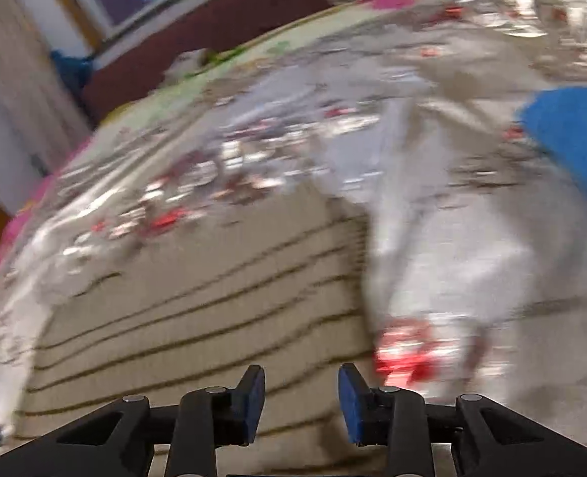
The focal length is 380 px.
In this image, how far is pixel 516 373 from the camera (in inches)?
6.12

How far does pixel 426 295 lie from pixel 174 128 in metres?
0.669

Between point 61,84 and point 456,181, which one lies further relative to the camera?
point 61,84

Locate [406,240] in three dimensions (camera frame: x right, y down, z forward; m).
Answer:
(0.081, 0.000, 0.262)

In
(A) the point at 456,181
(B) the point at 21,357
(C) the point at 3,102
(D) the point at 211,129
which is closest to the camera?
(A) the point at 456,181

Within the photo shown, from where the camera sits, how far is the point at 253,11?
1.780 meters

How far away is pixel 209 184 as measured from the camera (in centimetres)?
47.5

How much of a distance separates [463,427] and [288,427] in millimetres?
145

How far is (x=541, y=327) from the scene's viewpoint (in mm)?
167

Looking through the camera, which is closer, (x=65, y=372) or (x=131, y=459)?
(x=131, y=459)

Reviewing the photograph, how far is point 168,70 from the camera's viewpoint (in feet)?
6.130

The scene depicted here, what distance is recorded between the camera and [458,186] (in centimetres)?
26.5

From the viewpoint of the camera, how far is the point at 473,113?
1.120 feet

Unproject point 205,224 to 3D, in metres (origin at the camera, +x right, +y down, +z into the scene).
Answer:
(-0.091, -0.015, 0.386)

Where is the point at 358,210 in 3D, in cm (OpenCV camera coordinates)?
(5.2, -2.3, 30.0)

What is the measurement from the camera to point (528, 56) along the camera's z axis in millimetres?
403

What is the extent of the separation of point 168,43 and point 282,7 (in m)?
0.684

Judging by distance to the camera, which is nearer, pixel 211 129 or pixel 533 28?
pixel 533 28

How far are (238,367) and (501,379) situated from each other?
16.4cm

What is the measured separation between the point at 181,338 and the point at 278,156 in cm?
24.9

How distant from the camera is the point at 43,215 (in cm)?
85.0

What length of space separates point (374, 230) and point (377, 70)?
0.353 m

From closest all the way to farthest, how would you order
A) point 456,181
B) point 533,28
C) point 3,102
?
point 456,181, point 533,28, point 3,102
